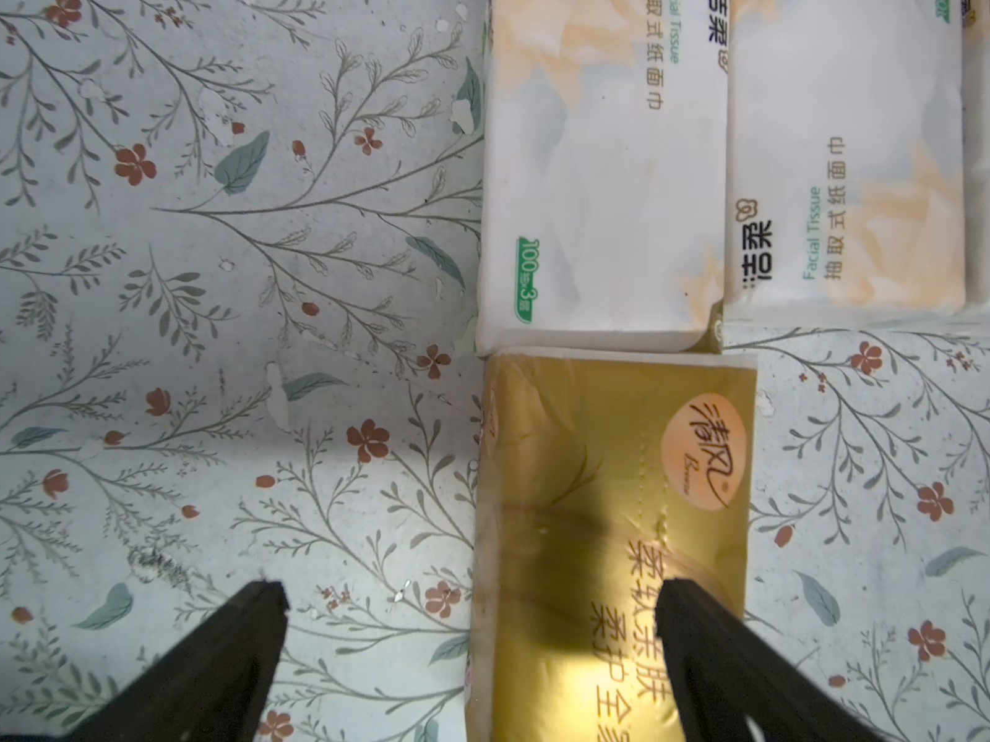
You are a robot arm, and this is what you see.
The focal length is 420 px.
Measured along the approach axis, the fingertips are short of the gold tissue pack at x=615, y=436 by 3.5 centimeters.
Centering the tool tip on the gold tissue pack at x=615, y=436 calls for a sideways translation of 3.8 centimeters to the right.
